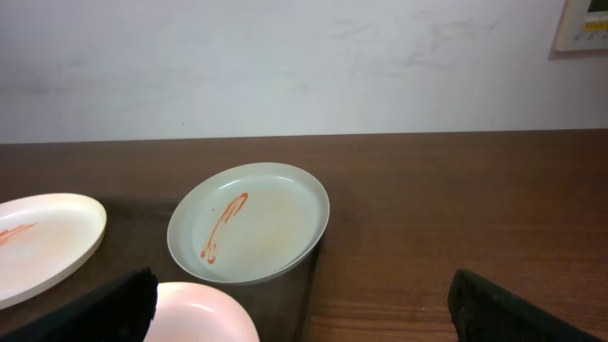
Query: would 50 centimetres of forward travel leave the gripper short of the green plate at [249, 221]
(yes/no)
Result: no
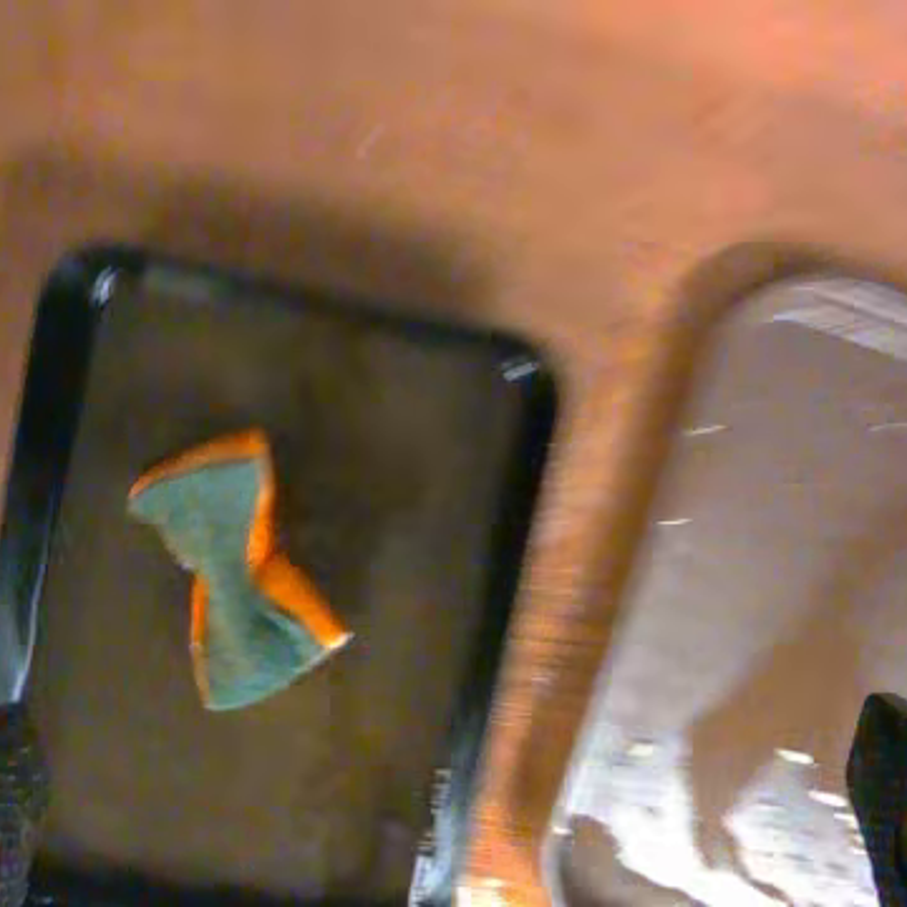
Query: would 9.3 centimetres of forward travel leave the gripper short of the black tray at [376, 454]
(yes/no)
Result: yes
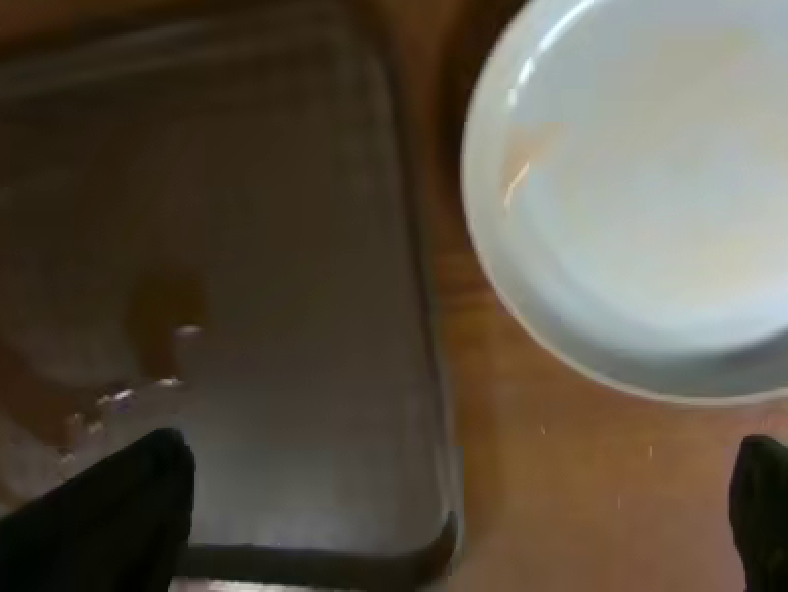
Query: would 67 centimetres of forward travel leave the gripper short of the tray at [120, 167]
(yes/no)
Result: no
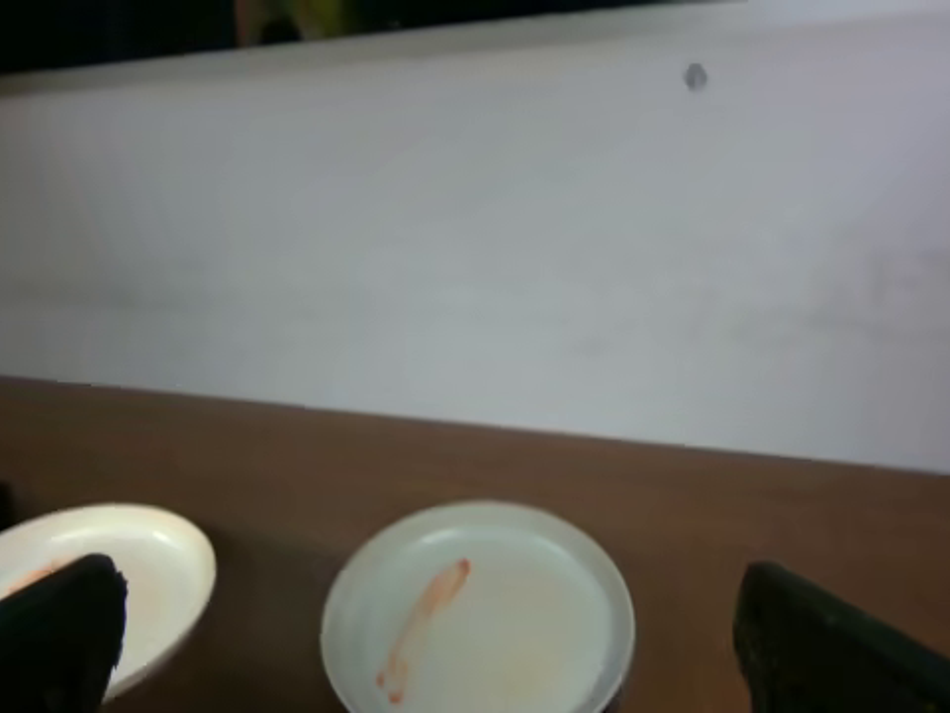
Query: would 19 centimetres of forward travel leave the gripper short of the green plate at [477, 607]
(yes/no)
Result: yes
